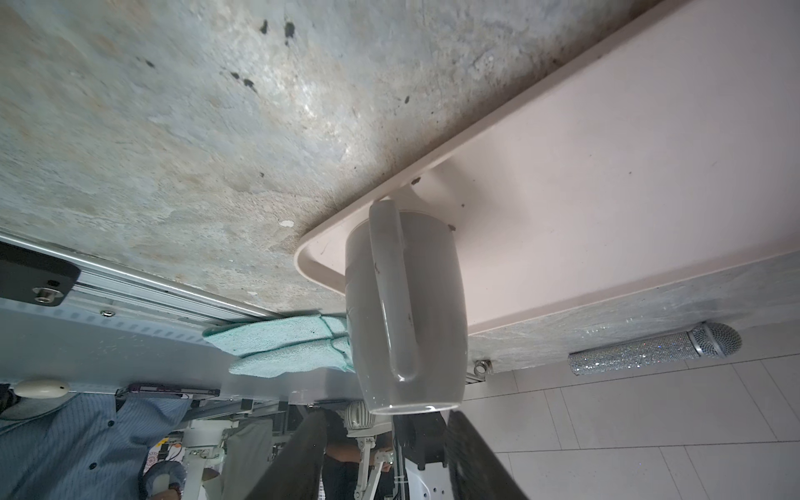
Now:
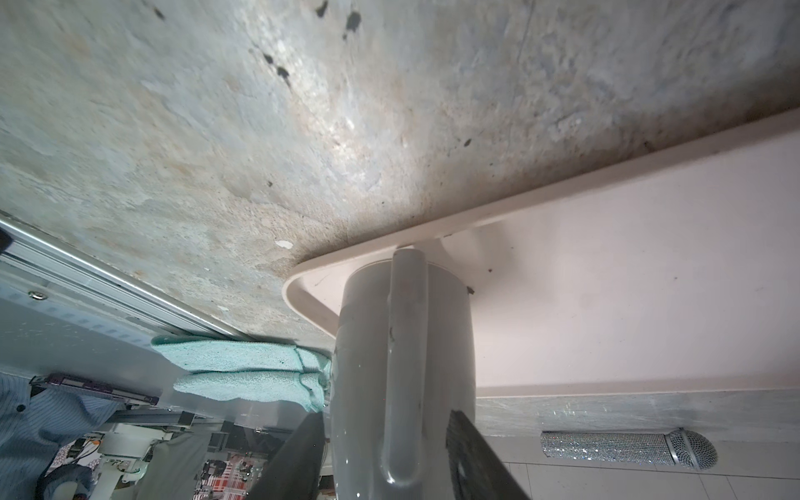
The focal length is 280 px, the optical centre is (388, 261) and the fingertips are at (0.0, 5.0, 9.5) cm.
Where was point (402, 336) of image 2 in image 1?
[388, 269]
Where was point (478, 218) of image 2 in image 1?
[431, 159]
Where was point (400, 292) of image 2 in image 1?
[378, 236]
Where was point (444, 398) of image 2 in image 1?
[438, 324]
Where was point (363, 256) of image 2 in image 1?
[350, 216]
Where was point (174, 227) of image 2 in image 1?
[198, 230]
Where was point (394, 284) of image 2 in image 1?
[372, 230]
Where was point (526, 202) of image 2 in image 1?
[467, 136]
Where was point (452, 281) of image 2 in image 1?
[431, 222]
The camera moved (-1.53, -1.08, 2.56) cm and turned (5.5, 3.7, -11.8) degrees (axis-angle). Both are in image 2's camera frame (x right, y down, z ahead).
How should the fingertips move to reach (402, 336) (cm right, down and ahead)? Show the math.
Match in image 1: (388, 269)
Lens distortion: small, but non-square pixels can throw off triangulation
Depth ≈ 10.9 cm
Right of the camera ≈ 0.5 cm
Down from the camera ≈ 2.7 cm
Offset = (right, down, depth) - fingertips = (0.5, 2.7, 10.9) - (0.0, 5.0, 9.5) = (0.5, -2.3, 1.4) cm
Between the fingers? no
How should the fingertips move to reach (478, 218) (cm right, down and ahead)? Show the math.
Match in image 1: (431, 159)
Lens distortion: small
With the camera's turn undone = (431, 159) rotated by (-5.5, -3.7, 11.8) degrees = (428, 198)
Disparity in x = 428 - 478 = -50 px
Pixels from centre = 428 - 388 = 40 px
Depth = (focal length * move right - pixels from centre * move ahead) / disparity = (280 * (-1.53) - 40 * 2.56) / (-50) = (-428.4 - 102.4) / (-50) = -530.8 / (-50) = 10.6 cm
Right of the camera = (x - centre x) * depth / focal length = (478 - 388) * 10.6 / 280 = 3.4 cm
Down from the camera = (y - centre y) * depth / focal length = (218 - 261) * 10.6 / 280 = -1.6 cm
Offset = (right, down, depth) - fingertips = (3.4, -1.6, 10.6) - (0.0, 5.0, 9.5) = (3.4, -6.6, 1.1) cm
Between the fingers? no
